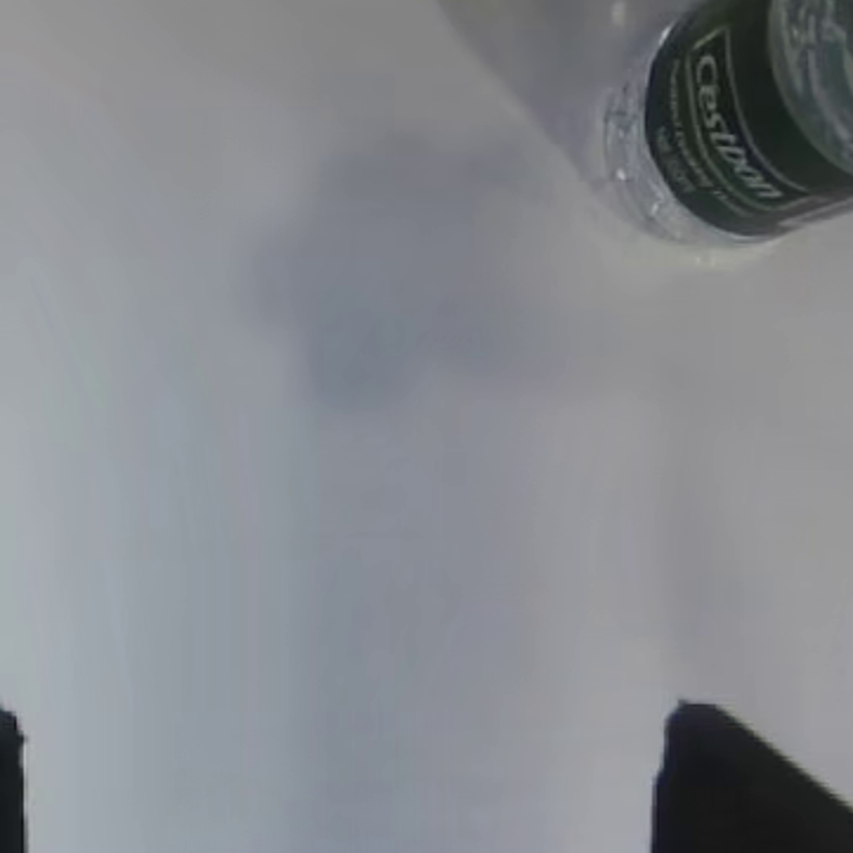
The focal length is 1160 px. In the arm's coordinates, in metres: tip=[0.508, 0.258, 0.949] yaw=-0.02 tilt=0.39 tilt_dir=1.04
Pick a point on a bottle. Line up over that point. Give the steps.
Bottle: pixel (835, 83)
Spot straight below the gripper: (194, 590)
Error right in the image ≈ 0.110 m
Error up in the image ≈ 0.103 m
Image right, in the arm's axes = (cos(yaw), sin(yaw)) = (cos(-0.02), sin(-0.02)) = (1.000, -0.020)
Image up, in the arm's axes = (-sin(yaw), cos(yaw)) = (0.020, 1.000)
Move = error right × image right + error up × image up = 0.110 × (1.000, -0.020) + 0.103 × (0.020, 1.000) = (0.112, 0.101) m
New position = tip + move = (0.508, 0.258) + (0.112, 0.101) = (0.620, 0.359) m
Distance to move = √(0.112² + 0.101²) = 0.151 m
Lined up before the move (within 0.02 m)? 0.151 ≥ 0.02, so no
